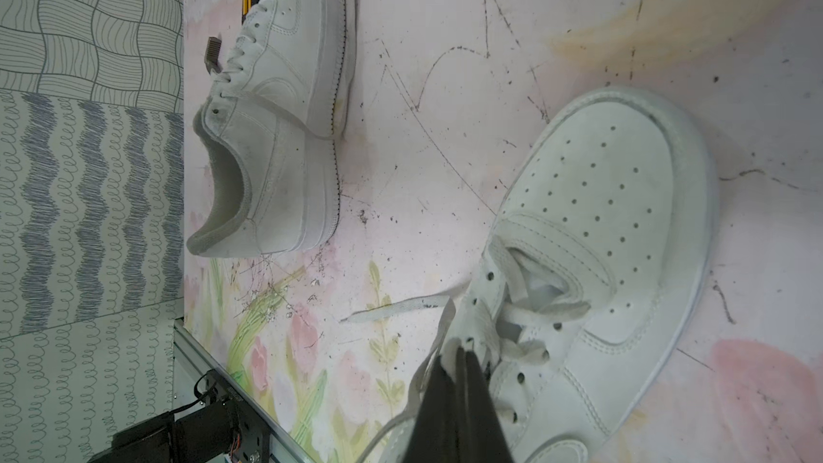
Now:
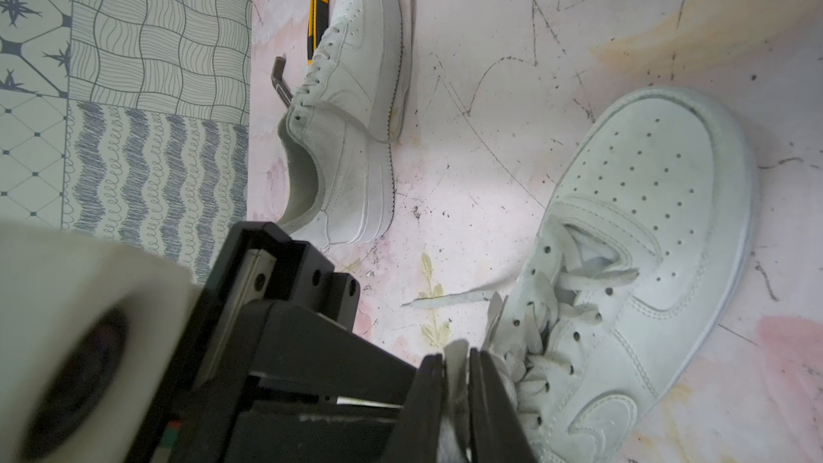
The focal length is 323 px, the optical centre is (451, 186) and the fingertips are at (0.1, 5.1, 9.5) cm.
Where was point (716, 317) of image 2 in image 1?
[672, 346]
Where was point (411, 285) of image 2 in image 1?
[358, 296]
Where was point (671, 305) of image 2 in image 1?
[625, 339]
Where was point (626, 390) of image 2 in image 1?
[576, 433]
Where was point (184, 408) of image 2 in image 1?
out of view
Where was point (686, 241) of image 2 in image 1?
[642, 268]
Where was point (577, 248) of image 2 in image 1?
[523, 275]
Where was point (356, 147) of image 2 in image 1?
[291, 144]
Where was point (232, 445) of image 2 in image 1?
out of view
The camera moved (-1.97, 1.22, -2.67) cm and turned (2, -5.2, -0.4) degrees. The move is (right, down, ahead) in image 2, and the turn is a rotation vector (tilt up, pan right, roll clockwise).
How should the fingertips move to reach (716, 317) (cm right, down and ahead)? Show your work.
Match in image 1: (672, 346)
Lens distortion: small
Corrected for the turn = (672, 346) rotated by (-2, 5.2, 0.4) degrees = (722, 374)
Parallax in y = 374 − 317 = 57 px
Pixels from centre = 374 − 186 = 188 px
Depth = (focal length × move down − pixels from centre × move ahead) ÷ parallax = (323 × 1.22 − 188 × (-2.67)) ÷ 57 = (394.06 − (-501.96)) ÷ 57 = 896.02 ÷ 57 = 15.7 cm
Right of the camera ≈ 12.9 cm
Down from the camera ≈ 6.0 cm
From the fingertips = (right, down, depth) − fingertips = (12.9, 6.0, 15.7) − (0.1, 5.1, 9.5) = (12.8, 0.9, 6.2) cm
Would closing now pinch that exact spot? no
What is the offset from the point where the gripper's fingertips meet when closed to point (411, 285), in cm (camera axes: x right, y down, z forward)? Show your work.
Match in image 1: (358, 296)
Lens distortion: small
Corrected for the turn = (358, 296) rotated by (-2, 5.2, 0.4) degrees = (387, 306)
Parallax in x = 387 − 411 = -24 px
Pixels from centre = 387 − 451 = -64 px
Depth = (focal length × move right − pixels from centre × move ahead) ÷ parallax = (323 × (-1.97) − (-64) × (-2.67)) ÷ (-24) = (-636.31 − 170.88) ÷ (-24) = -807.19 ÷ (-24) = 33.6 cm
Right of the camera ≈ -4.2 cm
Down from the camera ≈ 9.7 cm
From the fingertips = (right, down, depth) − fingertips = (-4.2, 9.7, 33.6) − (0.1, 5.1, 9.5) = (-4.3, 4.6, 24.1) cm
Would closing now pinch that exact spot? no
